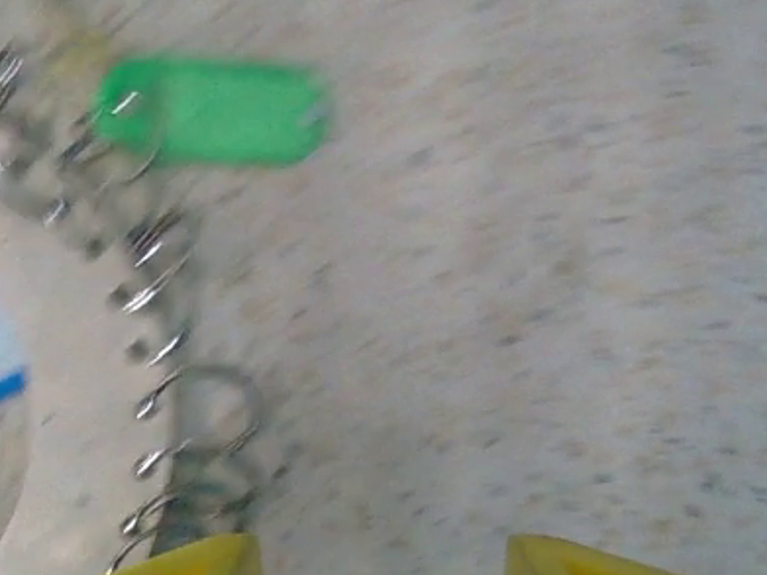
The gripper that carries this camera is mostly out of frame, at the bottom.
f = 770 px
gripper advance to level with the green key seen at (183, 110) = 9.3 cm
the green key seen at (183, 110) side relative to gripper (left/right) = left
